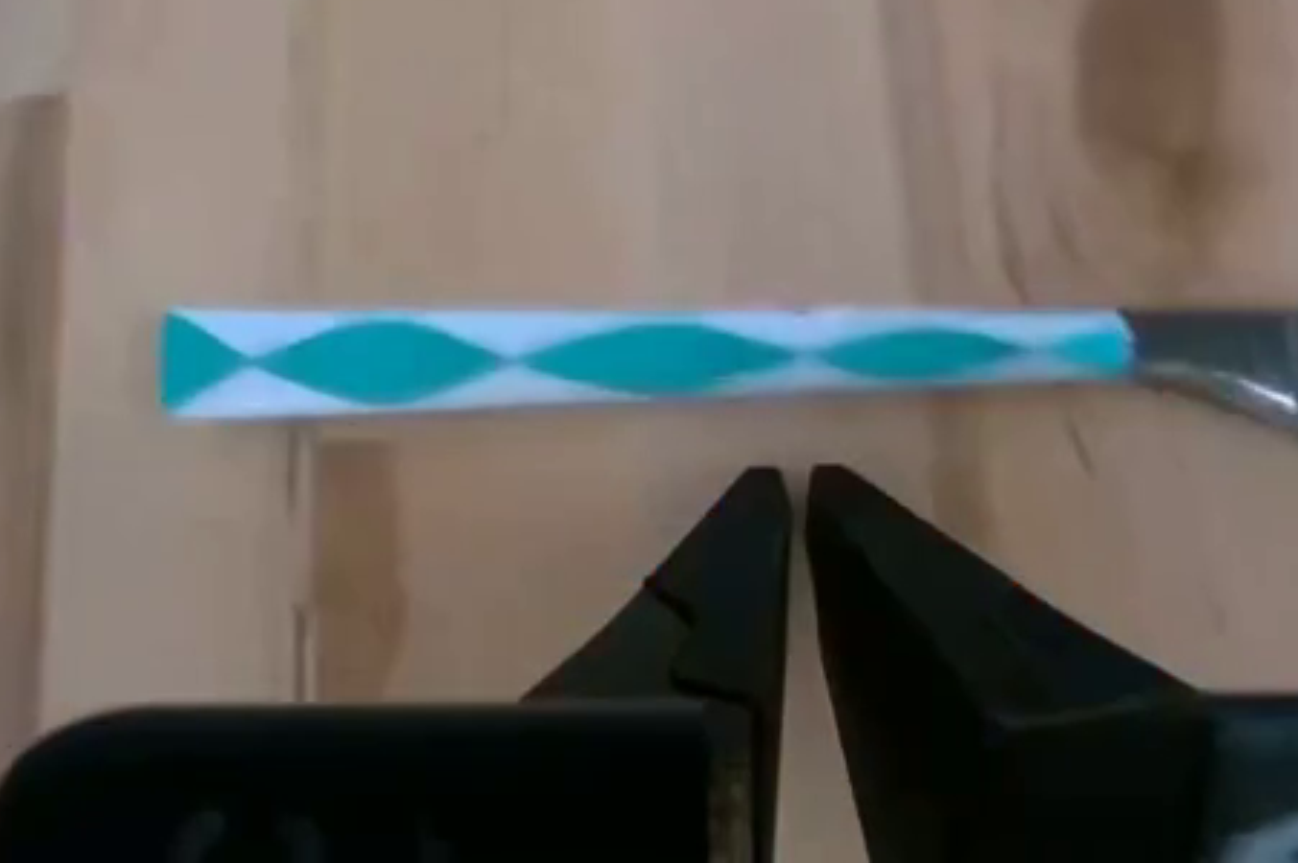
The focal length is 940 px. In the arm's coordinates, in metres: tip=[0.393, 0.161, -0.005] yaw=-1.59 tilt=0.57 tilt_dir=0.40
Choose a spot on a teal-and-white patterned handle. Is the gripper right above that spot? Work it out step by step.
Teal-and-white patterned handle: at (251, 361)
Going straight down, the gripper lands at: (816, 504)
Gap right in the picture ≈ -0.074 m
Gap up in the picture ≈ 0.019 m
Picture right, in the arm's axes = (cos(yaw), sin(yaw)) = (cos(-1.59), sin(-1.59)) = (-0.019, -1.000)
Picture up, in the arm's axes = (-sin(yaw), cos(yaw)) = (1.000, -0.019)
Move = gap right * picture right + gap up * picture up = -0.074 * (-0.019, -1.000) + 0.019 * (1.000, -0.019) = (0.020, 0.074) m
Goal = tip + move = (0.393, 0.161) + (0.020, 0.074) = (0.413, 0.235) m
Distance to move = sqrt(0.020^2 + 0.074^2) = 0.077 m
Lined up (within 0.02 m)? 0.077 >= 0.02, so no
